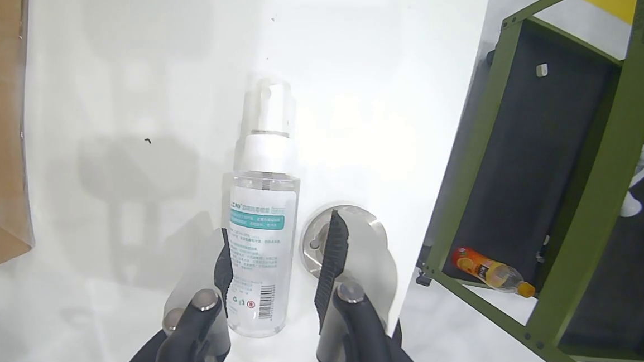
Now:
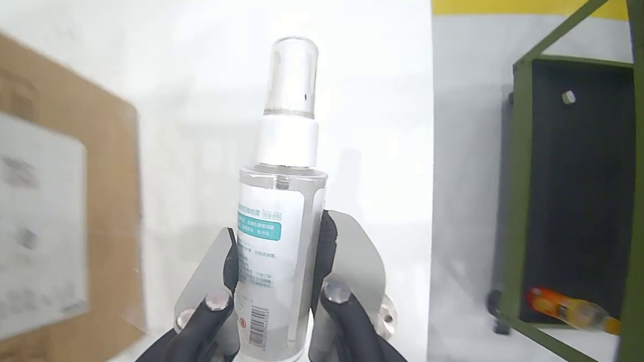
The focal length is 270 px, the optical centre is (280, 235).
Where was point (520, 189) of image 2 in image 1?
[476, 152]
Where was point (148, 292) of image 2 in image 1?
[30, 188]
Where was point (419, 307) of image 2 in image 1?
[409, 247]
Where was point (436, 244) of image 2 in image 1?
hidden
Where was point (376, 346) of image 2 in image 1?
on the gripper
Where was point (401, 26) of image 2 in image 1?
out of view
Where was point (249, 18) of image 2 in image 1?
out of view
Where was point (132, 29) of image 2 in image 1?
out of view
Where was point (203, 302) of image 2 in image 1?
on the gripper
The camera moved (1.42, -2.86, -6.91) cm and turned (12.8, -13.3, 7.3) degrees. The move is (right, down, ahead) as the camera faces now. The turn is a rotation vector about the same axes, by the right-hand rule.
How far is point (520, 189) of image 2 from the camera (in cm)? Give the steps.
Same point in image 1: (476, 152)
Lens distortion: too large to triangulate
Estimated depth ≈ 62.4 cm
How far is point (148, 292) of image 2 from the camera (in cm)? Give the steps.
Same point in image 1: (30, 188)
Lens distortion: too large to triangulate
Estimated depth ≈ 27.4 cm
